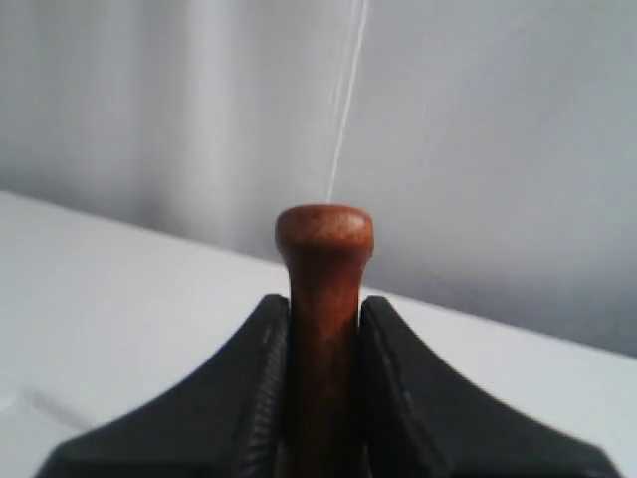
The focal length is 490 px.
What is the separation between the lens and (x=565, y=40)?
577 millimetres

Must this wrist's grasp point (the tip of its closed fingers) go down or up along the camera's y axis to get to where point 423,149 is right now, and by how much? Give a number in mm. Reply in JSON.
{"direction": "up", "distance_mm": 126}

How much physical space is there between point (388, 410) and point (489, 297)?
0.650 m

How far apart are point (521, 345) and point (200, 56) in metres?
0.565

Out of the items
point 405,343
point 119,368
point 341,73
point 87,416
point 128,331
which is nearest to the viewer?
point 405,343

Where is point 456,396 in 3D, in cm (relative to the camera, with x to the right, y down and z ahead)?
(2.0, 2.6, 7.3)

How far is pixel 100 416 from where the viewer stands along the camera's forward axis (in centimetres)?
38.0

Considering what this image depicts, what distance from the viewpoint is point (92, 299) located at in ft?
1.815

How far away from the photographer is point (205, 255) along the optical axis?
0.706 m

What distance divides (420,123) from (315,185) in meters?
0.175

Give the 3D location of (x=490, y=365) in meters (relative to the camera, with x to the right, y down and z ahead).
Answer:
(0.174, 0.149, 0.499)

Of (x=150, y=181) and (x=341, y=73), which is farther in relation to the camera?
(x=150, y=181)

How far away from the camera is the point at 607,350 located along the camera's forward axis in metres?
0.640

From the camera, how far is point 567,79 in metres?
0.585

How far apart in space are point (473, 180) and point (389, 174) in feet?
0.365

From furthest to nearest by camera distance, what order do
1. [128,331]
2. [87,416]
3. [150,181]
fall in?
[150,181] → [128,331] → [87,416]

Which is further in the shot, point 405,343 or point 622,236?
point 622,236

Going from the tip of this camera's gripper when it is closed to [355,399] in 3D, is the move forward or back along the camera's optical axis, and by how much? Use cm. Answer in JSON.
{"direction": "back", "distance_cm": 4.9}

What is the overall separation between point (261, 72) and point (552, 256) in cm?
46.2

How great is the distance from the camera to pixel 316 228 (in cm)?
11.0

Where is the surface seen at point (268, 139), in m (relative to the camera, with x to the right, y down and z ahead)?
(-0.072, -0.116, 0.722)

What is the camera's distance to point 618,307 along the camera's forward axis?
62.2 centimetres

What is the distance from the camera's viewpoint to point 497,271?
2.169 ft

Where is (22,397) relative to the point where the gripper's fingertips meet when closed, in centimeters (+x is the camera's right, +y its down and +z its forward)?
(-23.4, 10.8, 27.0)

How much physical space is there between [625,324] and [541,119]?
0.278 m

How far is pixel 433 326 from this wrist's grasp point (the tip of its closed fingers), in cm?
47.4

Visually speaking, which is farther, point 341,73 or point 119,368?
point 341,73
